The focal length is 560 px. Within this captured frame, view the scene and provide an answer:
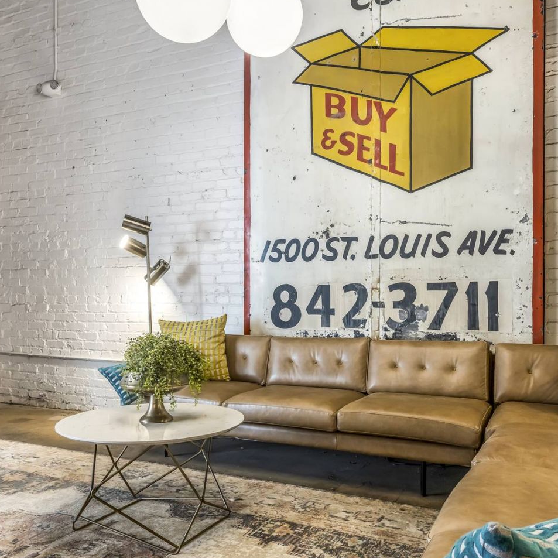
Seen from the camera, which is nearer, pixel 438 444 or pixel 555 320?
pixel 438 444

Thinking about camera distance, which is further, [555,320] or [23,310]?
[23,310]

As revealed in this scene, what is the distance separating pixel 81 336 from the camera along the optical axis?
5.12 m

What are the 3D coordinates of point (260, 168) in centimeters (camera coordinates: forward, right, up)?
(434, -14, 84)

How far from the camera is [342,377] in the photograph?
11.9ft

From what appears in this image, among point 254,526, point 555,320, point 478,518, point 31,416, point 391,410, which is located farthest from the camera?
point 31,416

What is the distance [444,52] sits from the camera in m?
3.81

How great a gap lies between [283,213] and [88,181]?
2.05 m

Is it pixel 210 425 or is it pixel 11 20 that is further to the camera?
pixel 11 20

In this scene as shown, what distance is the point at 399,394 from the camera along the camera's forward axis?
10.9 feet

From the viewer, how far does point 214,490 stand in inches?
114

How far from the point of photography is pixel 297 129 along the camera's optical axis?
4.23 metres

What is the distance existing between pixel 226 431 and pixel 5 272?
4133 millimetres

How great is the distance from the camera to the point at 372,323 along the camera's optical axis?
3.93m

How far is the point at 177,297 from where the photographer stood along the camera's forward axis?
4.66 meters

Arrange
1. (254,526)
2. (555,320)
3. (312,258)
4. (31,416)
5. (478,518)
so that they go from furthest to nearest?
(31,416)
(312,258)
(555,320)
(254,526)
(478,518)

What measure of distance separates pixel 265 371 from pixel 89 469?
4.31 feet

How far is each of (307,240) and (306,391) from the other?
1208 millimetres

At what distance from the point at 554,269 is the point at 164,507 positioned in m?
2.69

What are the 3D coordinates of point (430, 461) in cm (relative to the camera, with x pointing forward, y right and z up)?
(281, 77, -94)

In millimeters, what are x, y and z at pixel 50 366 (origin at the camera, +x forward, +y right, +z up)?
(5288, -2200, -847)

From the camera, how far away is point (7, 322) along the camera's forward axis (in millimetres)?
5585

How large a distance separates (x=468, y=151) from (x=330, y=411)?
1931mm
